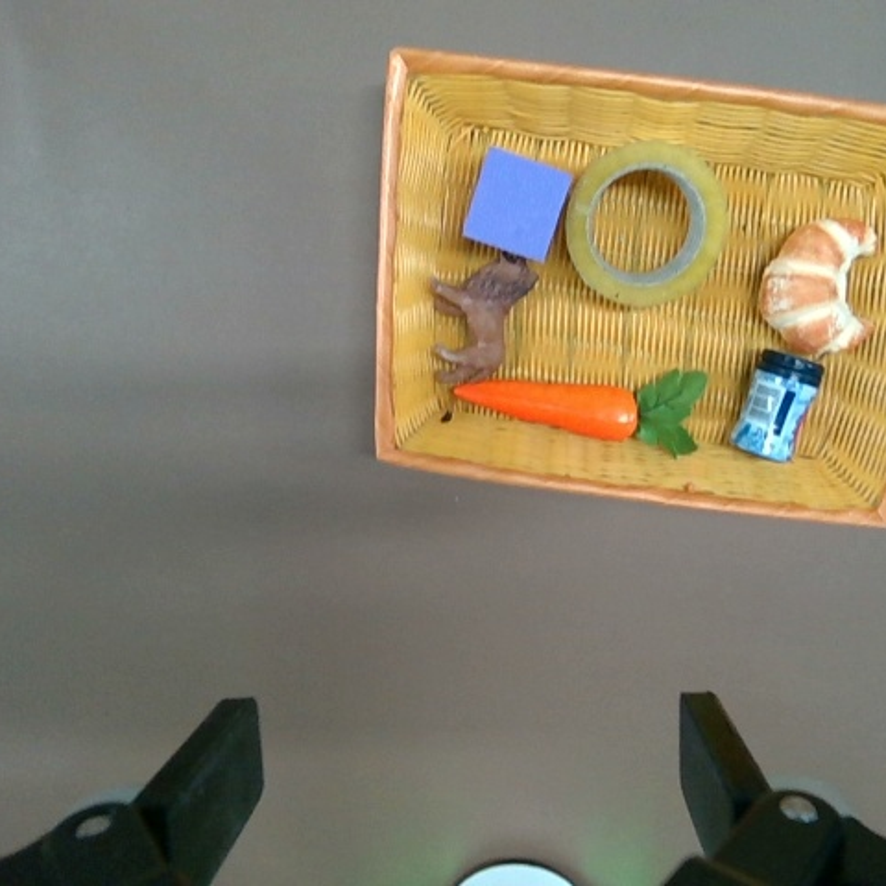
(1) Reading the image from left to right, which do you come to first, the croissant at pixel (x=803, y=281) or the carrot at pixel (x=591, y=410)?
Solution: the carrot
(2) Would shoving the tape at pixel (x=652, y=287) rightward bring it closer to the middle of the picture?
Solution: no
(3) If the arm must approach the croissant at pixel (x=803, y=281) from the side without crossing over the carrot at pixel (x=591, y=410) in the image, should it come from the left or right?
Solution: right
